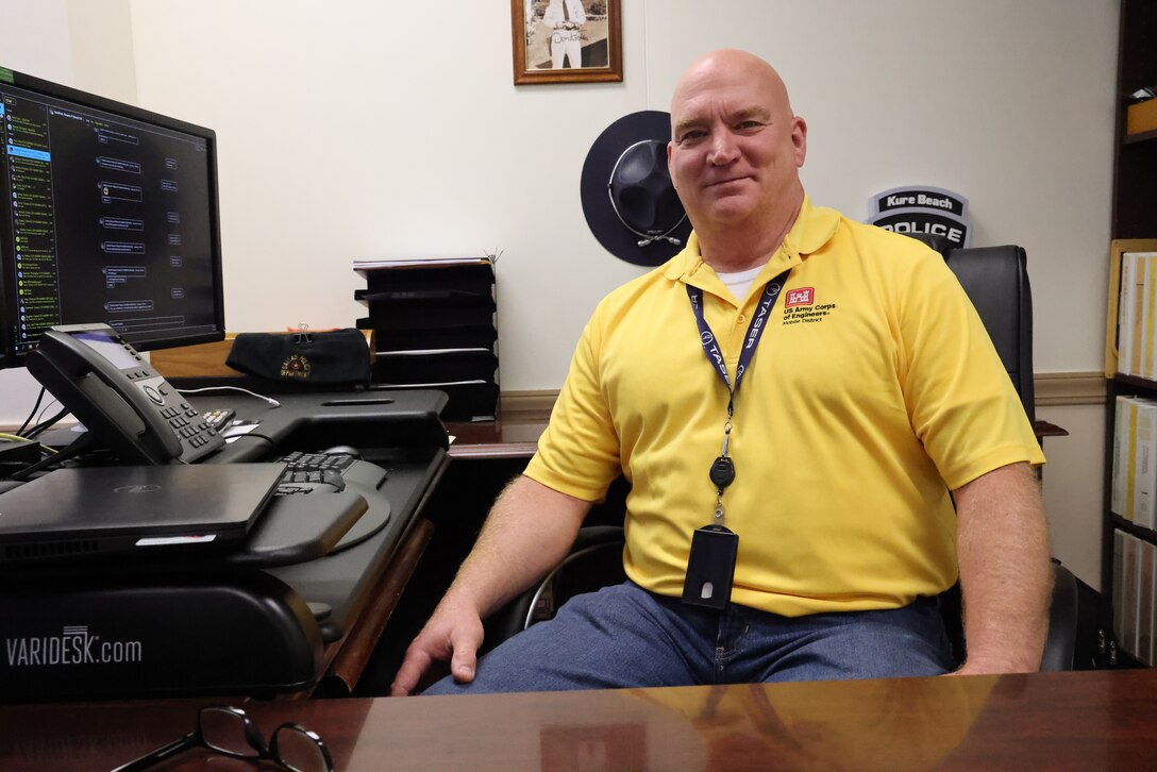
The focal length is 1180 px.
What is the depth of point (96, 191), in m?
1.448
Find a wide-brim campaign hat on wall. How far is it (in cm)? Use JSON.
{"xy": [634, 191], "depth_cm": 232.2}
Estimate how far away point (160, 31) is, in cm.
234.5
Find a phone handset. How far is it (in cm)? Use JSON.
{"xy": [118, 396], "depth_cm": 135.5}
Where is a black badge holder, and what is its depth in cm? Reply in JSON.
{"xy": [710, 567], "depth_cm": 146.8}
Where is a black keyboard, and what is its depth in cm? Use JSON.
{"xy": [314, 472], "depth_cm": 147.6}
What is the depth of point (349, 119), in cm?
236.3
